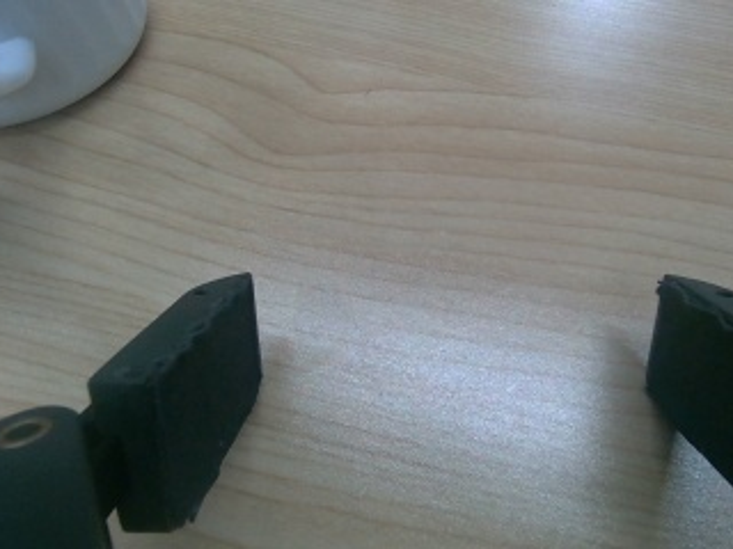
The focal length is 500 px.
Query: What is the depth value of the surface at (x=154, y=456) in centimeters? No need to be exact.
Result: 6 cm.
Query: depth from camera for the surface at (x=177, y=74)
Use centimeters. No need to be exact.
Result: 15 cm.
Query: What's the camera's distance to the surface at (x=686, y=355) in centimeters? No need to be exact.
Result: 7 cm.
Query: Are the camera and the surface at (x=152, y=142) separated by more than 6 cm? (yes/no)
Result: Yes.
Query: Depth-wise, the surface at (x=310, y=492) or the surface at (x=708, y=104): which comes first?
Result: The surface at (x=310, y=492).
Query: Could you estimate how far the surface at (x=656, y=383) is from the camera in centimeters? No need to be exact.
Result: 9 cm.
